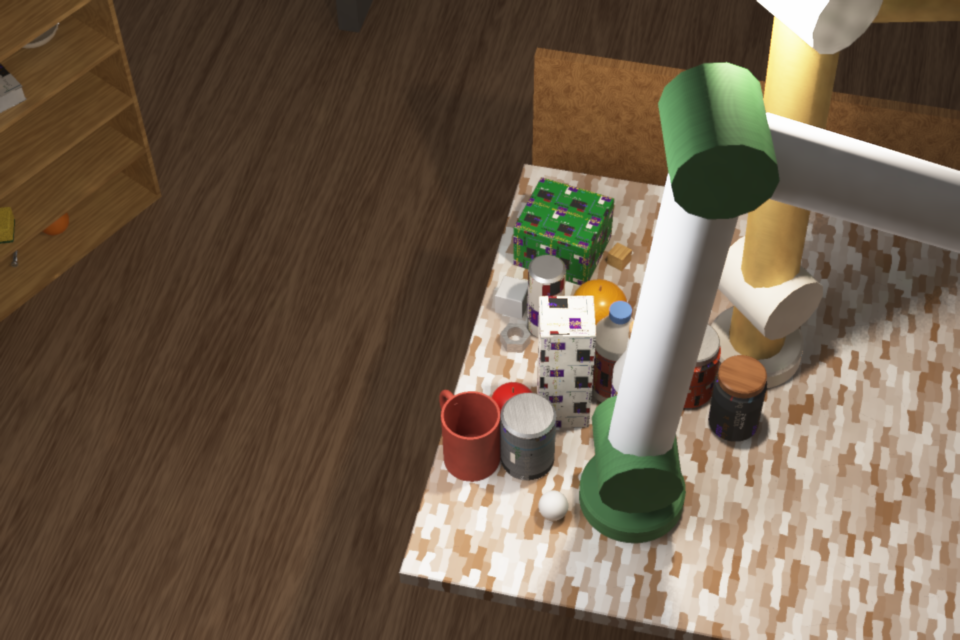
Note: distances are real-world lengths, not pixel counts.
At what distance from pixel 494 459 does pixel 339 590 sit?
87.3 centimetres

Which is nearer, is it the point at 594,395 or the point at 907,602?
the point at 907,602

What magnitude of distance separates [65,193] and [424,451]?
96.2cm

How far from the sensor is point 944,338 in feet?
7.437

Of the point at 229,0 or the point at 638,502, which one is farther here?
the point at 229,0

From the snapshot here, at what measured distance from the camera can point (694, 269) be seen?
5.469 ft

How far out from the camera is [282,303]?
3.305 metres

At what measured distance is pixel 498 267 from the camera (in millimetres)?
2362

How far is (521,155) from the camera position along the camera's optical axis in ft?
11.716

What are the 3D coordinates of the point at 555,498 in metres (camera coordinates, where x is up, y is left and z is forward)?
(-0.236, -0.100, 2.057)

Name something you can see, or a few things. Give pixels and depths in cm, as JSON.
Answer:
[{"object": "box", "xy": [564, 228], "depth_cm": 229.5}, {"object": "cube", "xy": [512, 297], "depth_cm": 227.1}]

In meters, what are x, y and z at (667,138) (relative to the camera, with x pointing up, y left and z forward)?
(0.183, -0.189, 1.564)

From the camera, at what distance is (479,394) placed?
208.9 centimetres

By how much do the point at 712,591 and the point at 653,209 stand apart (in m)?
0.673

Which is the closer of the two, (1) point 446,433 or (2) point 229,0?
(1) point 446,433

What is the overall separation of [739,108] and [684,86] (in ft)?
0.215

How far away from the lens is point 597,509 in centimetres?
205.1

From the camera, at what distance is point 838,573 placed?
6.650 ft
